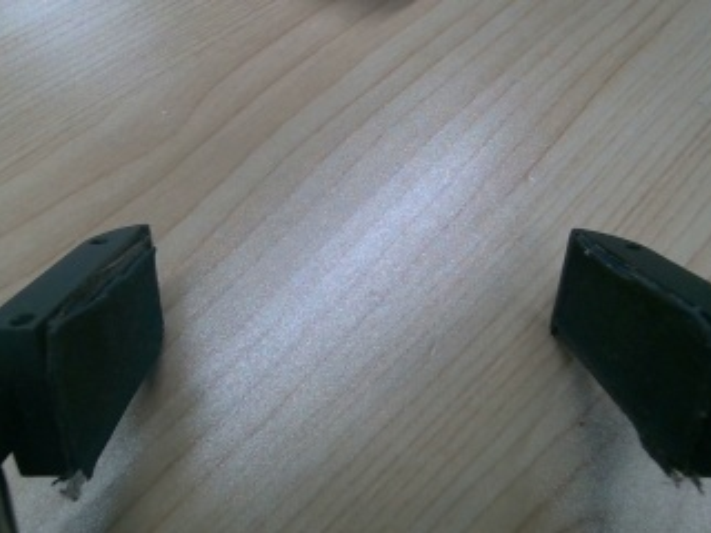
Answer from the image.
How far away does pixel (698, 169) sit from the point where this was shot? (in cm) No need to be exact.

13 centimetres

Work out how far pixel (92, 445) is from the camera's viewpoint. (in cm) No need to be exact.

7 centimetres

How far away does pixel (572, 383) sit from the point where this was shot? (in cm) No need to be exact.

10 centimetres

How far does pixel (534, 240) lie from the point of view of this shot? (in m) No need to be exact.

0.11 metres

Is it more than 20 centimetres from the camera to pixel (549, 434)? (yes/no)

no

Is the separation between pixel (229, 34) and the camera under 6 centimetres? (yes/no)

no

